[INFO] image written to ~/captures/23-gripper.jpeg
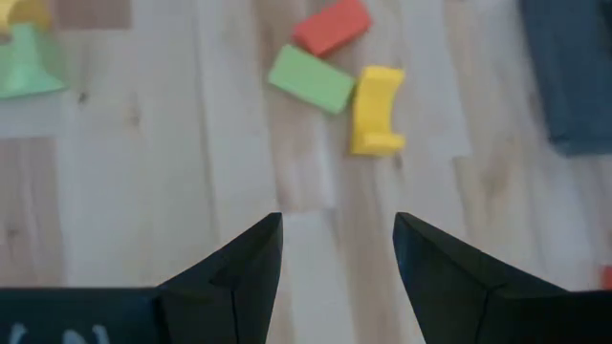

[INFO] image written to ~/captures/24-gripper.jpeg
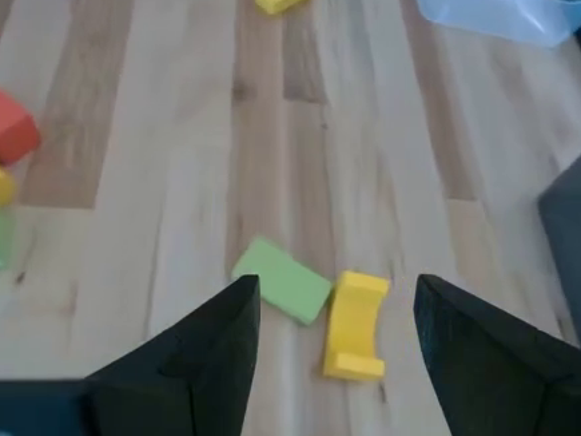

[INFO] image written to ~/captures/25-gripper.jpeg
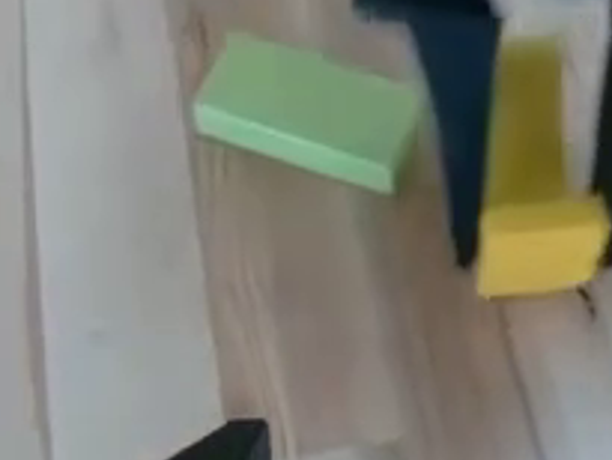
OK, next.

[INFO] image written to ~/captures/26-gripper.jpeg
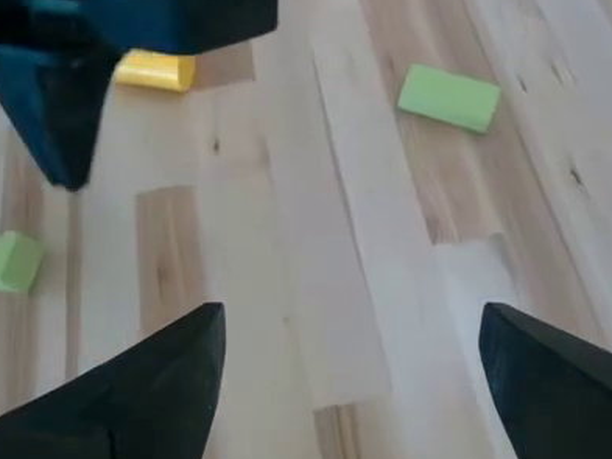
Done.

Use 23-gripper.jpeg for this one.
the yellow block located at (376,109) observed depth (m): 0.237
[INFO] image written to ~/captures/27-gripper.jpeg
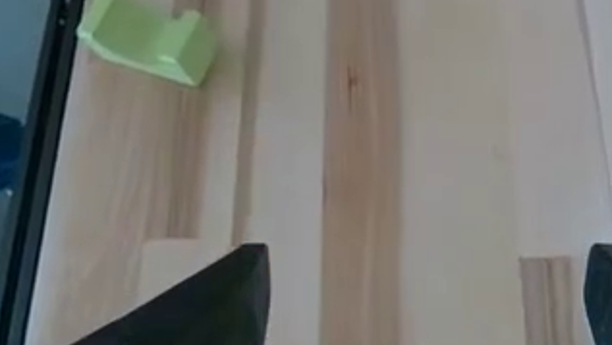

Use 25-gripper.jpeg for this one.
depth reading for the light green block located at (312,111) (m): 0.279
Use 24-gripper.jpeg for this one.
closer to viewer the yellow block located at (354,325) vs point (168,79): yellow block located at (354,325)
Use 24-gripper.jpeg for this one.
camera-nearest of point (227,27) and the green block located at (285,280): green block located at (285,280)
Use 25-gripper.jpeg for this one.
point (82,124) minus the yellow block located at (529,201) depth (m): 0.062
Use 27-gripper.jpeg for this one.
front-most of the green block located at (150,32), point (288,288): point (288,288)
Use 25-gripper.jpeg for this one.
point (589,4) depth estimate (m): 0.312
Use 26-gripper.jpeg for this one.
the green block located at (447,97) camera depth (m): 0.331
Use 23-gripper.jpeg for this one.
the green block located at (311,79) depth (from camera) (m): 0.231
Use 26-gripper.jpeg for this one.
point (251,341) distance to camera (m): 0.285
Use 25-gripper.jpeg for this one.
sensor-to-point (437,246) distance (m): 0.272
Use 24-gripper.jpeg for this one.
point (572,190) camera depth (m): 0.332
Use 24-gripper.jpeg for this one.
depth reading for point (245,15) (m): 0.407
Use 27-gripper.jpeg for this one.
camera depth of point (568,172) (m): 0.279
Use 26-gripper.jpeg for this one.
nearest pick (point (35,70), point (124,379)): point (124,379)
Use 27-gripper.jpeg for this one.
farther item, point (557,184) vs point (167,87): point (167,87)
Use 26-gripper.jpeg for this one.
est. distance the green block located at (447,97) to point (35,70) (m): 0.242
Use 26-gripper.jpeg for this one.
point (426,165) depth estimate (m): 0.327
